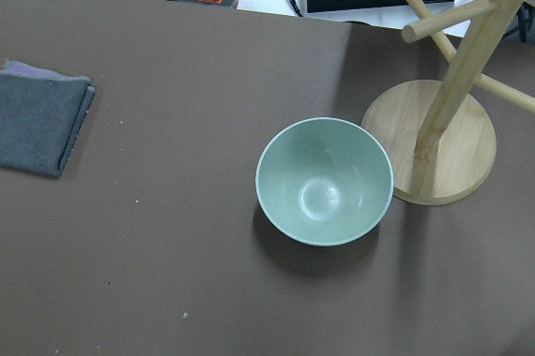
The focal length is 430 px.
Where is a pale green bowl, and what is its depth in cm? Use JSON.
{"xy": [324, 171], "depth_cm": 47.2}
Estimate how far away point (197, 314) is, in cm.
44.6
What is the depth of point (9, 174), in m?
0.497
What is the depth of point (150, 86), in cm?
52.4
